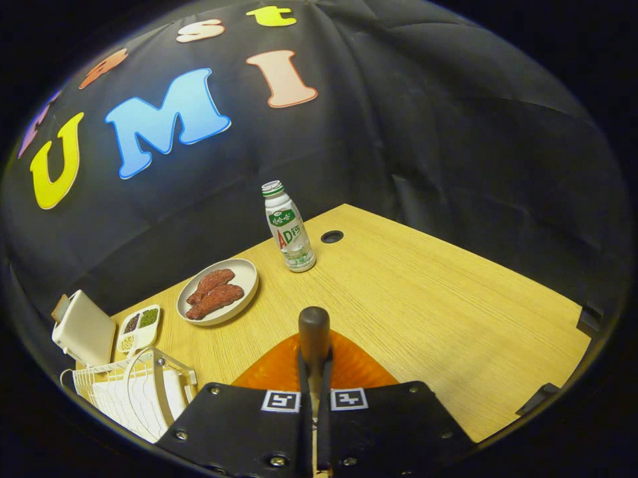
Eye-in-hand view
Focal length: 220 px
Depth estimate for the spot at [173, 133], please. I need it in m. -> around 0.43 metres
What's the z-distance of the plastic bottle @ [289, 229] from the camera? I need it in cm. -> around 36 centimetres
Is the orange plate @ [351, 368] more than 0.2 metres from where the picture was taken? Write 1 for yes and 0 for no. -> 0
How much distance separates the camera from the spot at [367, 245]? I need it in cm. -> around 44 centimetres
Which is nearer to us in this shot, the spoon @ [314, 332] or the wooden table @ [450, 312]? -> the spoon
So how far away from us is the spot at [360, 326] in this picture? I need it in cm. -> around 26 centimetres
